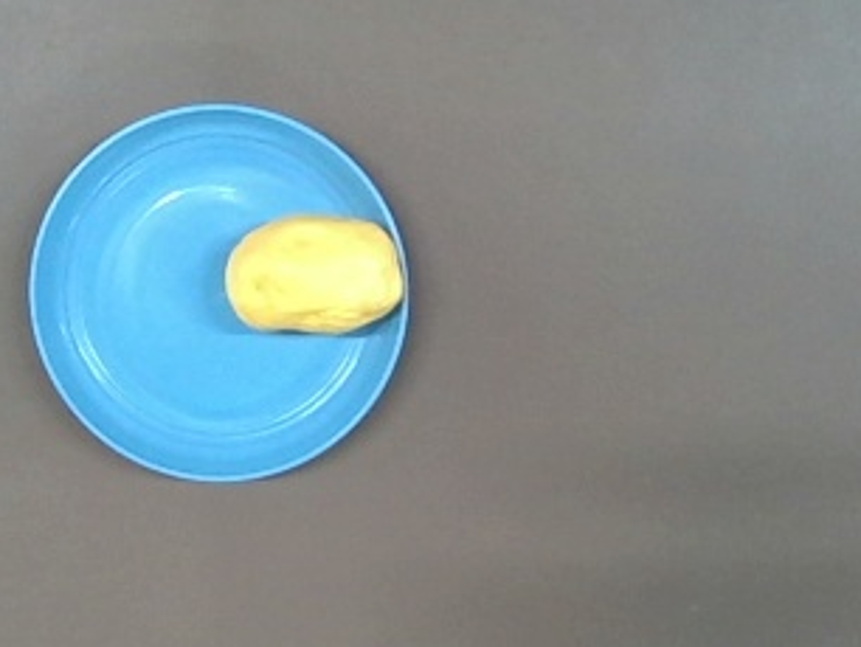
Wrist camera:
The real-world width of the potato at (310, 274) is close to 5.9 centimeters.
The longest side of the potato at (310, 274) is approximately 9.0 centimeters.
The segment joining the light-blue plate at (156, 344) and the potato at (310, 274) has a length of 10.1 centimeters.
